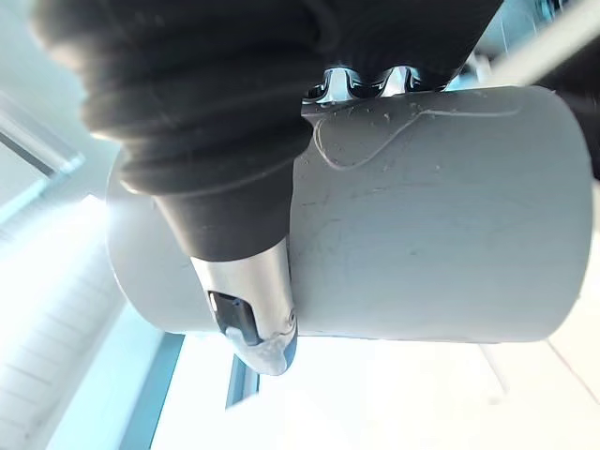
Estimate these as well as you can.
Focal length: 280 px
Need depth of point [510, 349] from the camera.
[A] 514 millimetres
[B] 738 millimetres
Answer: B
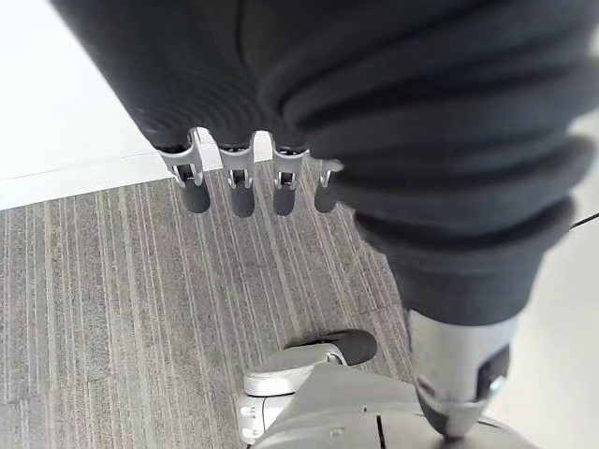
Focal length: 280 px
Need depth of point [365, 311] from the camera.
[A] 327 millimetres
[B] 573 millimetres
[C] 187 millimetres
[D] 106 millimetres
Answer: B
